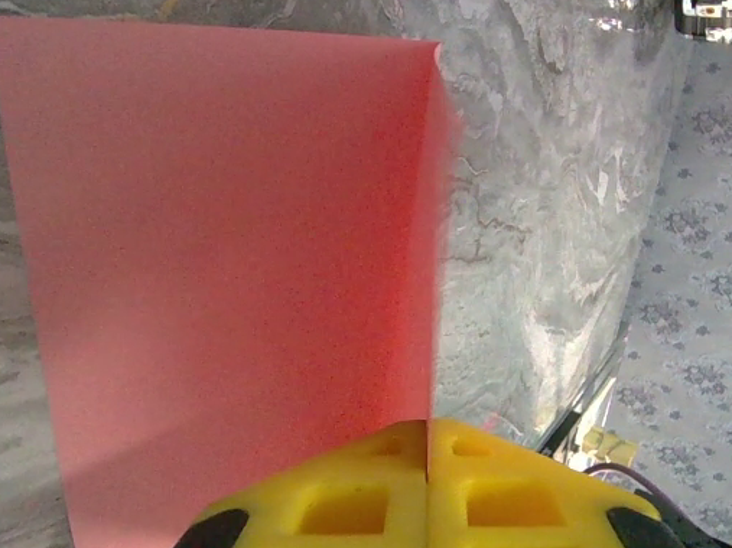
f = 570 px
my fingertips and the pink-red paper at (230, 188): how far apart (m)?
About 0.06m.
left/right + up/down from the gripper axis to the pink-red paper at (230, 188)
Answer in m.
0.04m to the left, then 0.03m up.
